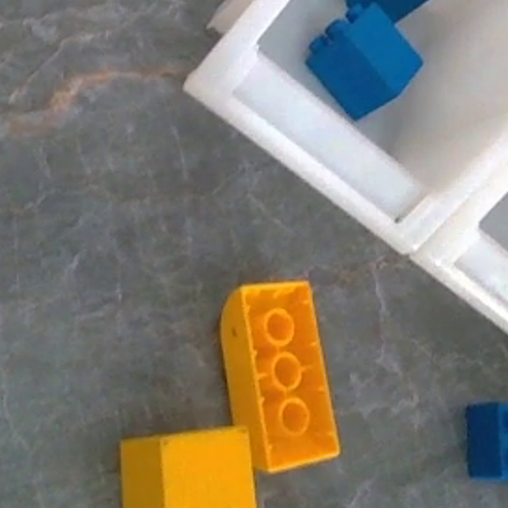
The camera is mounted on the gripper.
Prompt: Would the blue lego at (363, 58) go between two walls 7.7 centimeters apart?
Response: yep

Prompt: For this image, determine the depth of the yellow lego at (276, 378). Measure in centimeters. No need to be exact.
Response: Approximately 26 centimeters.

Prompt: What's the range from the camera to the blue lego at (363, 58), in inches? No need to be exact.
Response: 13 inches or so.

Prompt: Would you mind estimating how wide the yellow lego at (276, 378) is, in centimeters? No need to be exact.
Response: I'd estimate 4 centimeters.

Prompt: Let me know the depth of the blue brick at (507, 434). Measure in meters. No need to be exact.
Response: Maybe 0.32 meters.

